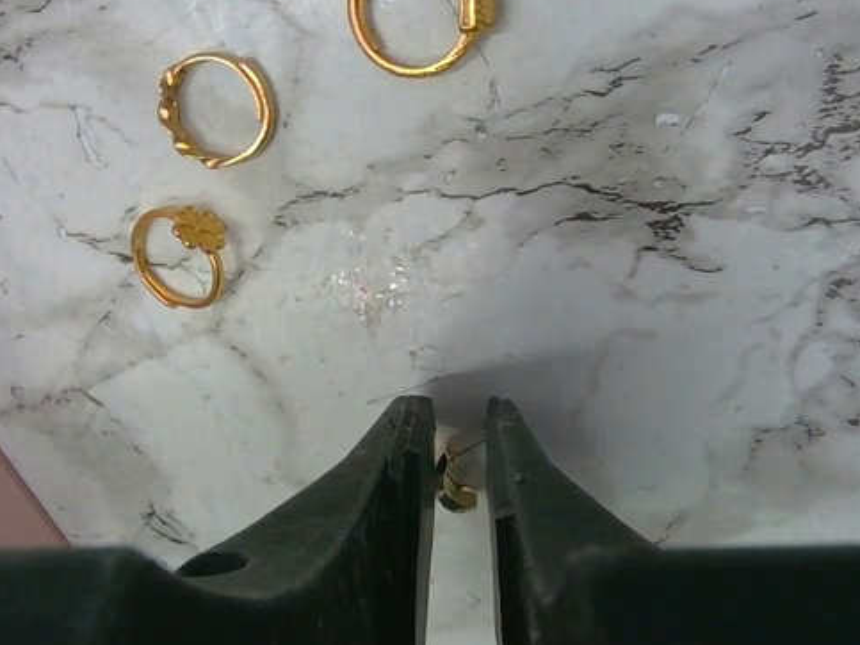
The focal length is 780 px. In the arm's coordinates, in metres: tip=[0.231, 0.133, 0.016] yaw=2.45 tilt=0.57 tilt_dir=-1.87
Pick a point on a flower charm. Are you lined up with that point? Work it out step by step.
Flower charm: pixel (200, 228)
Where the gripper would land: (464, 406)
Error right in the image ~ -0.049 m
Error up in the image ~ 0.036 m
Image right, in the arm's axes = (cos(yaw), sin(yaw)) = (cos(2.45), sin(2.45)) = (-0.770, 0.638)
Image up, in the arm's axes = (-sin(yaw), cos(yaw)) = (-0.638, -0.770)
Move = error right * image right + error up * image up = -0.049 * (-0.770, 0.638) + 0.036 * (-0.638, -0.770) = (0.015, -0.059) m
Target = tip + move = (0.231, 0.133) + (0.015, -0.059) = (0.246, 0.074) m
Length of the move = sqrt(0.015**2 + (-0.059)**2) = 0.061 m
Lined up (within 0.02 m)? 0.061 >= 0.02, so no
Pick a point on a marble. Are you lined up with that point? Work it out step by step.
Marble: pixel (798, 211)
Where the gripper would land: (464, 406)
Error right in the image ~ 0.058 m
Error up in the image ~ 0.041 m
Image right, in the arm's axes = (cos(yaw), sin(yaw)) = (cos(2.45), sin(2.45)) = (-0.770, 0.638)
Image up, in the arm's axes = (-sin(yaw), cos(yaw)) = (-0.638, -0.770)
Move = error right * image right + error up * image up = 0.058 * (-0.770, 0.638) + 0.041 * (-0.638, -0.770) = (-0.071, 0.005) m
Target = tip + move = (0.231, 0.133) + (-0.071, 0.005) = (0.160, 0.138) m
Length of the move = sqrt((-0.071)**2 + 0.005**2) = 0.071 m
Lined up (within 0.02 m)? 0.071 >= 0.02, so no
